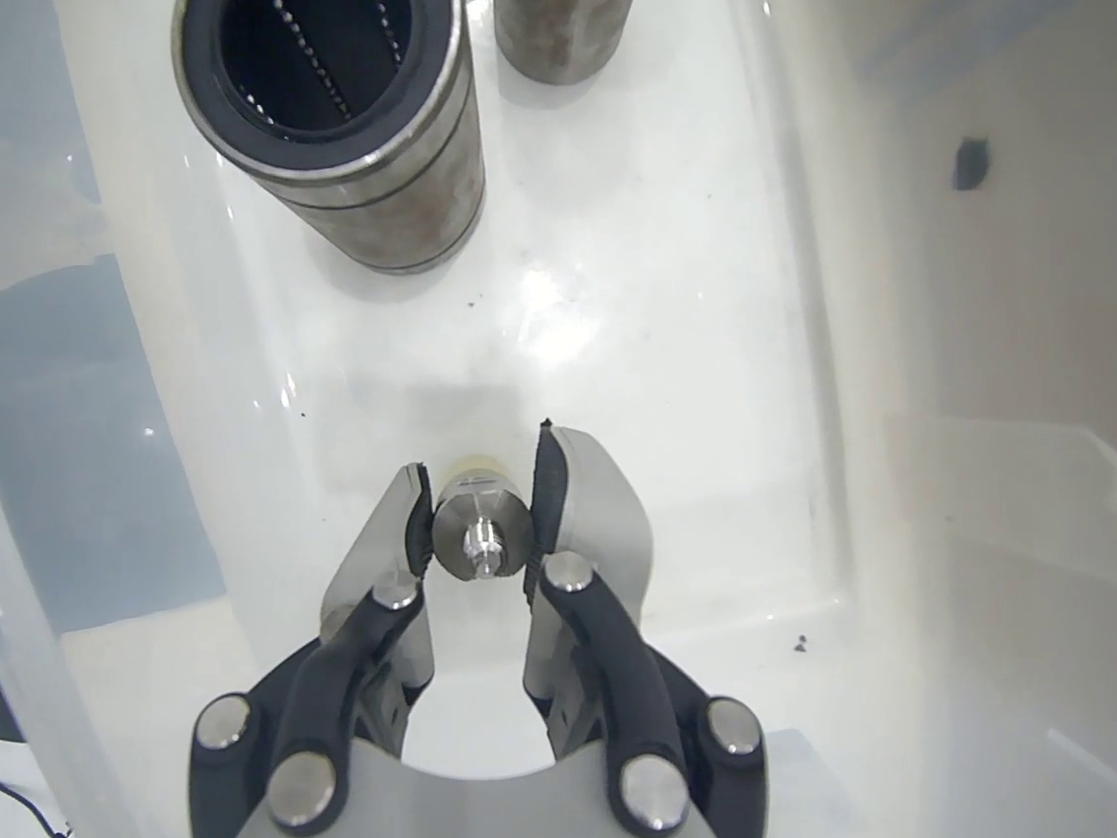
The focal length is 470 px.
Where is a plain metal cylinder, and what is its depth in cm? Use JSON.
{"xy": [564, 16], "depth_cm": 10.8}
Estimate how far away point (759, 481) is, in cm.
15.4
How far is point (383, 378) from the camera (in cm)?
15.5
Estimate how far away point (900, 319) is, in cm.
13.9
